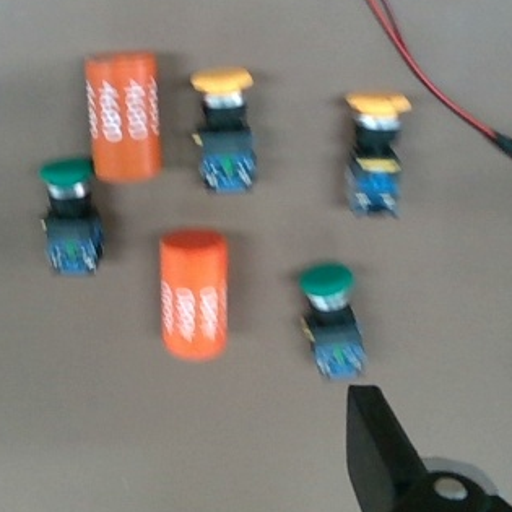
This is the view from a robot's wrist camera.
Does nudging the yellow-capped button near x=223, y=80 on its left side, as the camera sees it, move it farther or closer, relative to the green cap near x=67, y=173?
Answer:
farther
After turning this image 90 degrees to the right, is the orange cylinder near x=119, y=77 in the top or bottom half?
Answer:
top
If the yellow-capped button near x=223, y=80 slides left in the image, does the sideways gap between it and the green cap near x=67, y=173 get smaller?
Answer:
yes
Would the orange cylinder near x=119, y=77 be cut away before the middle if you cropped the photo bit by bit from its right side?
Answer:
no
